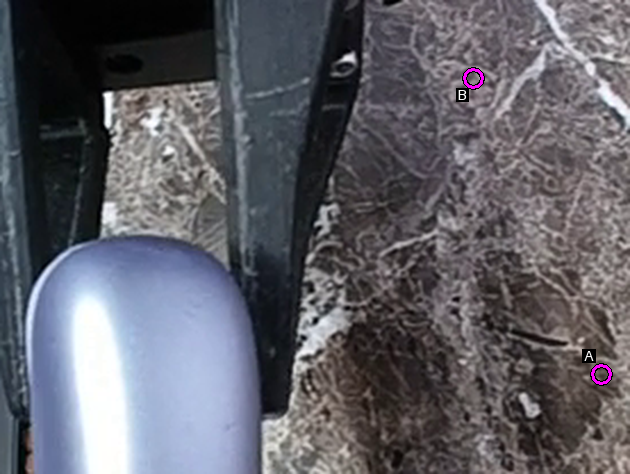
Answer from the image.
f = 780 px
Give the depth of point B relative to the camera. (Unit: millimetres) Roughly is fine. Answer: ~270 millimetres
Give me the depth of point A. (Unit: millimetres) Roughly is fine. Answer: ~214 millimetres
